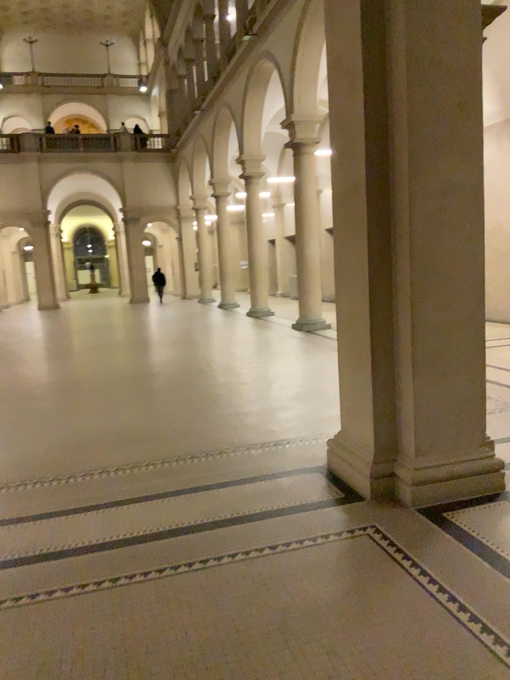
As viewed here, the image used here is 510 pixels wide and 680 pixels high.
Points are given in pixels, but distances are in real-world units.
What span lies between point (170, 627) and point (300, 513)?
1.29 meters

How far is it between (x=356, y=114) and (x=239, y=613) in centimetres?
304

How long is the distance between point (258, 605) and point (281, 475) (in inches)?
64.3

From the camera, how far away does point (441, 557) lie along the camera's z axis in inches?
117

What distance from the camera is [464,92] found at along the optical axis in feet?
11.5

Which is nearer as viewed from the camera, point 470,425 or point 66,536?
point 66,536

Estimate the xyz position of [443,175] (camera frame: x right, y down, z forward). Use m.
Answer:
(1.19, -0.98, 3.53)

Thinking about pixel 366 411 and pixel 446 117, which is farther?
pixel 366 411

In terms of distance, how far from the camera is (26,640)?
97.6 inches

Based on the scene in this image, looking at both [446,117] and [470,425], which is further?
[470,425]

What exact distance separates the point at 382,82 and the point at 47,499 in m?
3.63

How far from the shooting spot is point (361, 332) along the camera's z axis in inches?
154

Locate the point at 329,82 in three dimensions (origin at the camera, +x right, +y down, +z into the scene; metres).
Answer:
(0.50, -1.67, 3.76)

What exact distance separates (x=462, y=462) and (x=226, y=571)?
175cm

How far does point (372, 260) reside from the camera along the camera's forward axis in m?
3.76

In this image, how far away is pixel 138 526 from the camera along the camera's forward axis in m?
3.57

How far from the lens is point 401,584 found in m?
2.75

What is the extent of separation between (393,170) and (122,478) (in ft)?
9.82

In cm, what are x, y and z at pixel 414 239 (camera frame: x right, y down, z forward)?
(101, -59, 354)

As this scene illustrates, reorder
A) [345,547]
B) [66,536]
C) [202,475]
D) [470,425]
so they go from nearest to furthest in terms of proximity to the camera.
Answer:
[345,547] < [66,536] < [470,425] < [202,475]

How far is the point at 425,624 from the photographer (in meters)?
2.45

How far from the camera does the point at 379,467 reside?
12.5ft

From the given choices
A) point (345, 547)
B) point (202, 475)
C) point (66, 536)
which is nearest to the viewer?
point (345, 547)
